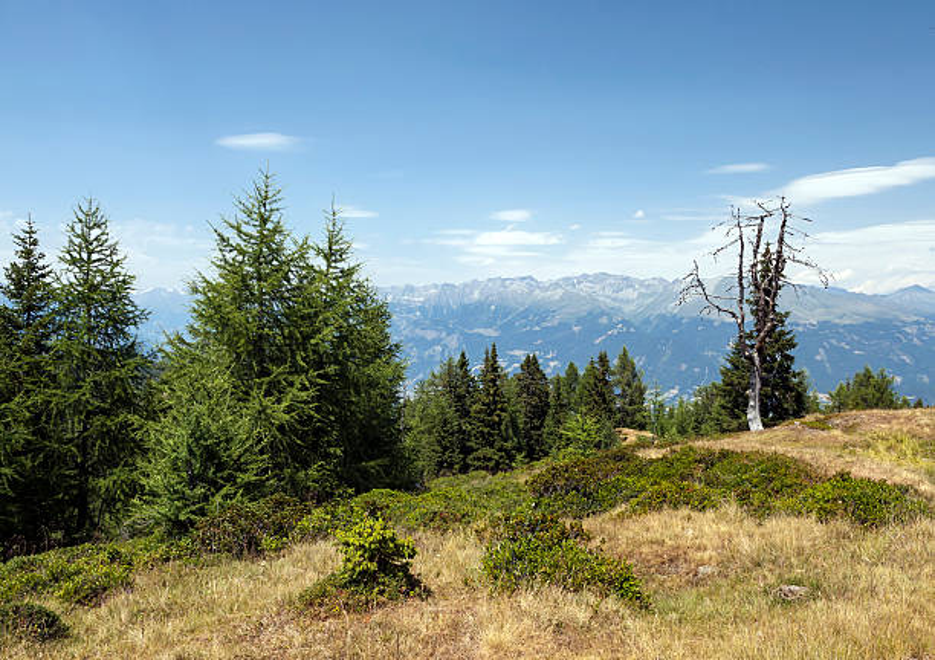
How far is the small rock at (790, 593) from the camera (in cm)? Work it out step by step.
Edges: (775, 592), (809, 592)
True size ≈ 41.4 cm
Size in the image = 809 - 775 = 34 px
Focal length ≈ 480 px
Depth = focal length × true size / size in the image = 480 × 41.4 / 34 = 584.5 cm
